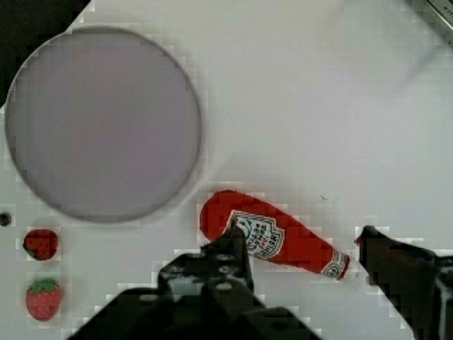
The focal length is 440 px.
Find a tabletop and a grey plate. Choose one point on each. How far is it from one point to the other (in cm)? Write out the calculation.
Tabletop: at (353, 128), depth ~ 57.1 cm
Grey plate: at (104, 123), depth ~ 54.0 cm
Difference in the image plane ~ 31.7 cm
Depth difference = 57.1 - 54.0 = 3.1 cm
Straight-line distance = sqrt(difference in the image plane**2 + depth difference**2) = sqrt(31.7**2 + 3.1**2) = 31.9 cm
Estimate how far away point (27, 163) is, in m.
0.539
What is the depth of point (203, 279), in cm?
11.5
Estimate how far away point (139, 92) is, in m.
0.548
